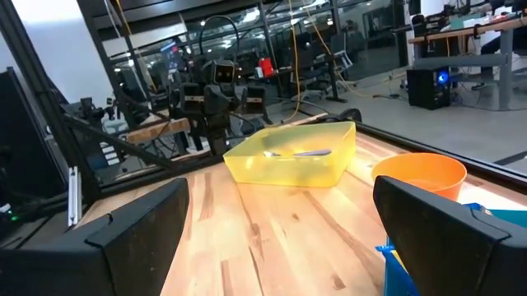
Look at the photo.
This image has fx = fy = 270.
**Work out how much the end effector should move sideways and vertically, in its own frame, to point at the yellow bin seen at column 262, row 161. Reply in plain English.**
Shift 1.3 cm left and 15.9 cm down.

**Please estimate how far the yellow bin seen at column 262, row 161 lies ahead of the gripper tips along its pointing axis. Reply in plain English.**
Close to 39.6 cm.

